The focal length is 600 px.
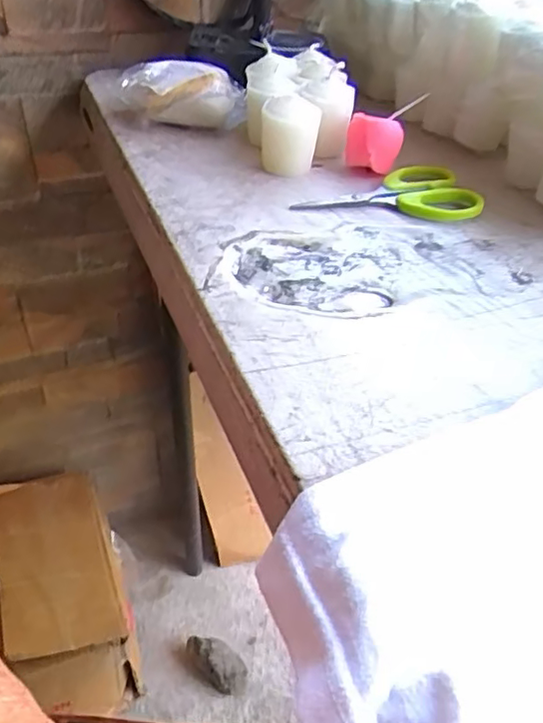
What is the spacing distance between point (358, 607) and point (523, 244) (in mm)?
256

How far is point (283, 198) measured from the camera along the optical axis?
14.76 inches

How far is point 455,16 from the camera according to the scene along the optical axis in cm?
39.3

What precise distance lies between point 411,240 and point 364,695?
0.257 metres

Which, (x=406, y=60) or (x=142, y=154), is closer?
(x=142, y=154)

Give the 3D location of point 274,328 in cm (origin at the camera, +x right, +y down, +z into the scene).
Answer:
(0.2, -1.5, 28.0)

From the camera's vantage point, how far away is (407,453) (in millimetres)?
220

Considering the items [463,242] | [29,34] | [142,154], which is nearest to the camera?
[463,242]

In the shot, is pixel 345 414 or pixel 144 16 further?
pixel 144 16

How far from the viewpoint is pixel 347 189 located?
1.238 feet

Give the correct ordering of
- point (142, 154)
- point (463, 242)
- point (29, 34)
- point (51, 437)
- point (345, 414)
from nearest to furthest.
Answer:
point (345, 414)
point (463, 242)
point (142, 154)
point (29, 34)
point (51, 437)

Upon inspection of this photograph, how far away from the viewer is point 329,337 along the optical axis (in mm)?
274

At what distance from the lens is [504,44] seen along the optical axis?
15.26 inches

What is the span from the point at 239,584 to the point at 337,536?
844 mm

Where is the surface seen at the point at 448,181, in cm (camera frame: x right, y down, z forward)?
(11.4, -11.6, 38.3)

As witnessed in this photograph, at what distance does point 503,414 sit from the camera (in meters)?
0.235

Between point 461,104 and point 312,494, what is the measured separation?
0.353m

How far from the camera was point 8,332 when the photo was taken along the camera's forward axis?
2.379 ft

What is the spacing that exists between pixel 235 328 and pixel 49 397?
60.6cm

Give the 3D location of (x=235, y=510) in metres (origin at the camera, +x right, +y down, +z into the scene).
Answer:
(-0.059, 0.242, 0.979)

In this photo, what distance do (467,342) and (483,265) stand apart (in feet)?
0.272

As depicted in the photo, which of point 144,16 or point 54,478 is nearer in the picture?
point 144,16

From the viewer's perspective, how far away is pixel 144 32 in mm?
586
